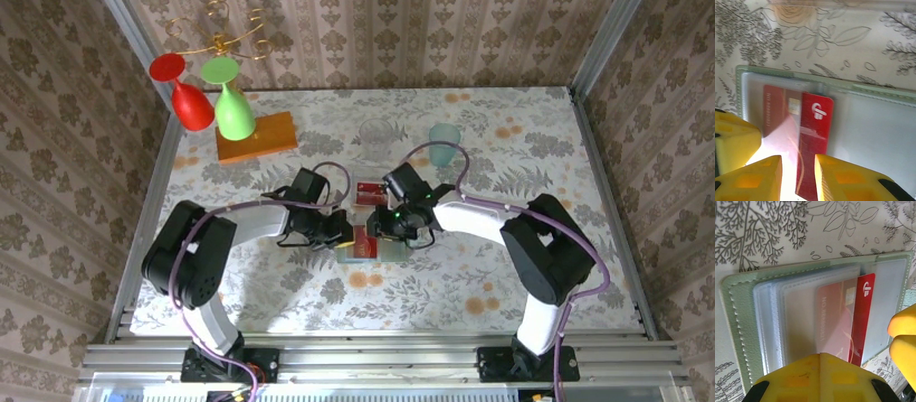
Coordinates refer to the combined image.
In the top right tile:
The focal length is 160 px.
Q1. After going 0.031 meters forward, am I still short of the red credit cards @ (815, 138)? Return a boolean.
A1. False

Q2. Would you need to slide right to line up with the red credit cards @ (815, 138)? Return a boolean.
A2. True

